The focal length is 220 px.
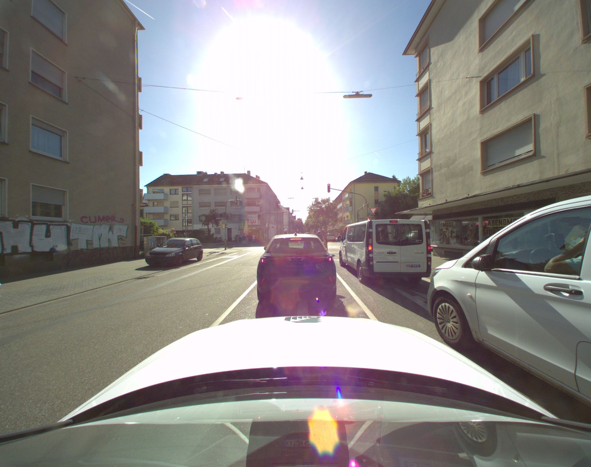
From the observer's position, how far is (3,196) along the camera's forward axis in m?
8.21

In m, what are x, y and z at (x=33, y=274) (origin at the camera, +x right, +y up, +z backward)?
(-10.82, -1.69, -8.98)

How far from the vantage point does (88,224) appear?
445 inches

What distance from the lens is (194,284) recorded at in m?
7.10

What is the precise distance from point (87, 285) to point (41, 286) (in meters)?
1.21

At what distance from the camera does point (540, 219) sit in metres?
2.05

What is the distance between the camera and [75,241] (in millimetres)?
10680

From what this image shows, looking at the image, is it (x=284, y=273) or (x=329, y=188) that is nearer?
(x=284, y=273)

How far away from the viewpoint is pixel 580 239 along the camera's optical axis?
65.4 inches

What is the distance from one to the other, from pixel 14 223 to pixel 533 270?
47.6ft

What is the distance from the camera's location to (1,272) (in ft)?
16.1

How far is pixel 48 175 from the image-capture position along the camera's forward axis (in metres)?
9.56

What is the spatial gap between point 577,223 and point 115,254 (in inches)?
677

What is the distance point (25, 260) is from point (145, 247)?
21.3 ft

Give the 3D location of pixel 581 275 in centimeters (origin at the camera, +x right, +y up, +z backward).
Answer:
(212, -32, -166)

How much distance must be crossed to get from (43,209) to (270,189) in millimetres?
43336

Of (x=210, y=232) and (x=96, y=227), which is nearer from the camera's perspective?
(x=96, y=227)

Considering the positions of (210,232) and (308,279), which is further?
(210,232)

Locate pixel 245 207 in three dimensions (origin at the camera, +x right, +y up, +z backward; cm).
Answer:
(-1121, 512, -4597)

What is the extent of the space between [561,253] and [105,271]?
13.4 meters

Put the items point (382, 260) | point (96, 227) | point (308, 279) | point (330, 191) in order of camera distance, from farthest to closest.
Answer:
point (330, 191), point (96, 227), point (382, 260), point (308, 279)

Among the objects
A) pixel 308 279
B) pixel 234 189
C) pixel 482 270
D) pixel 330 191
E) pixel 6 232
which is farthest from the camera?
pixel 234 189

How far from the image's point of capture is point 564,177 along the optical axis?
6092 millimetres
